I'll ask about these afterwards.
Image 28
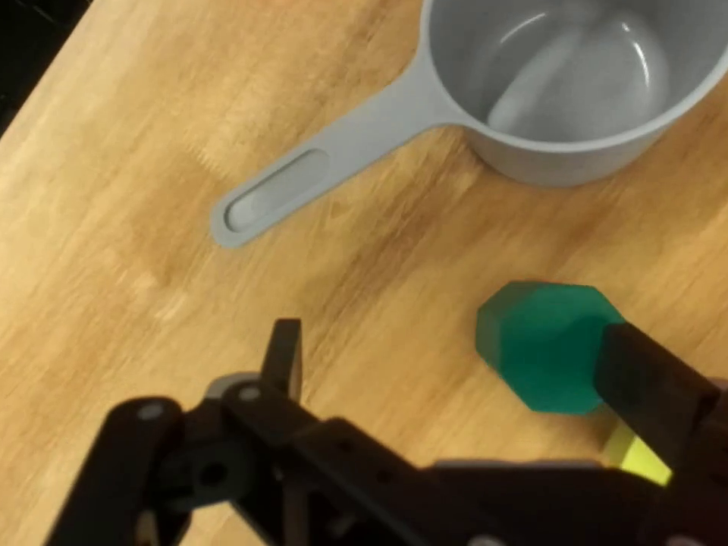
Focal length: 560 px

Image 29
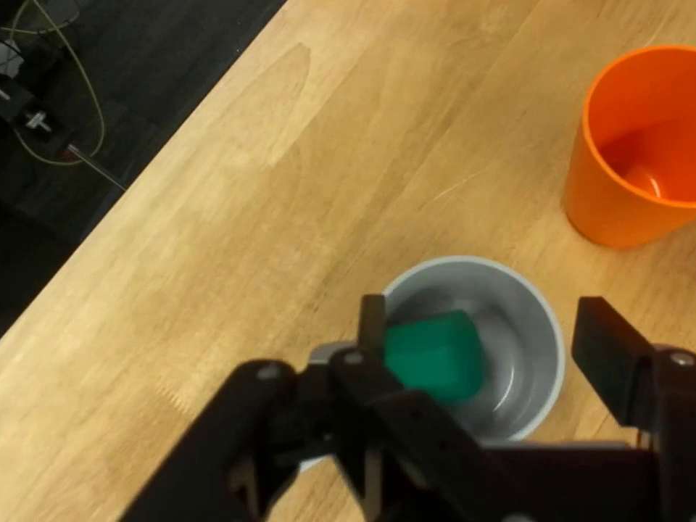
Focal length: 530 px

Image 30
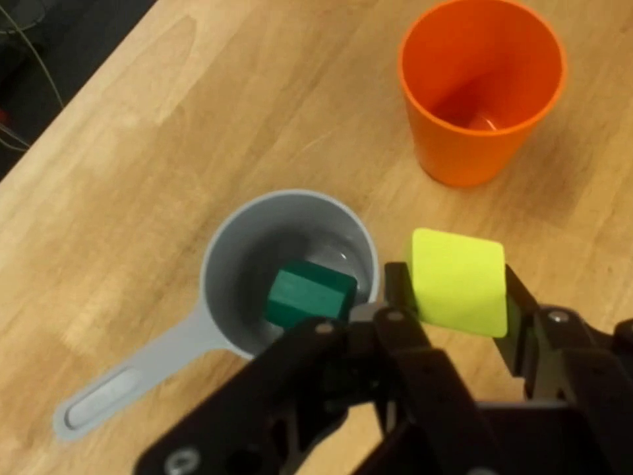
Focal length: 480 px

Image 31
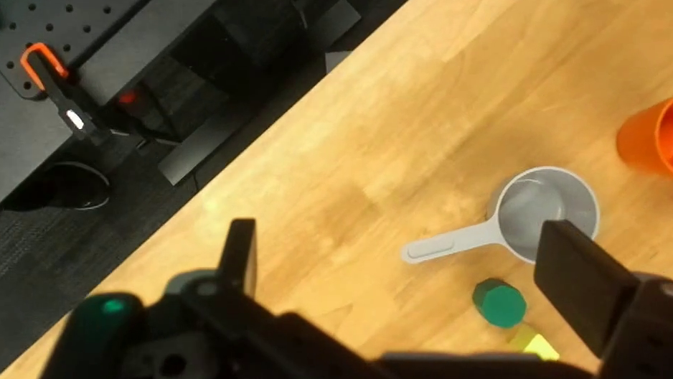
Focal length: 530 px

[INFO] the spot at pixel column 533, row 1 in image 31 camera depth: 52.1 cm
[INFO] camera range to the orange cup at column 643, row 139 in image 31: 46.4 cm
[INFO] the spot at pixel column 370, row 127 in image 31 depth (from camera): 52.8 cm
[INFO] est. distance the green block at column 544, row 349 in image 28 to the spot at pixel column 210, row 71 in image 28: 19.7 cm
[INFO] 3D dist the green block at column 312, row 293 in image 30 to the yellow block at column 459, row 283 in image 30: 10.6 cm
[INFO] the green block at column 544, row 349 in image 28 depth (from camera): 16.2 cm
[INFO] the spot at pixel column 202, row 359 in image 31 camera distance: 11.0 cm
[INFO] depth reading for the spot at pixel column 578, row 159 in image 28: 16.3 cm
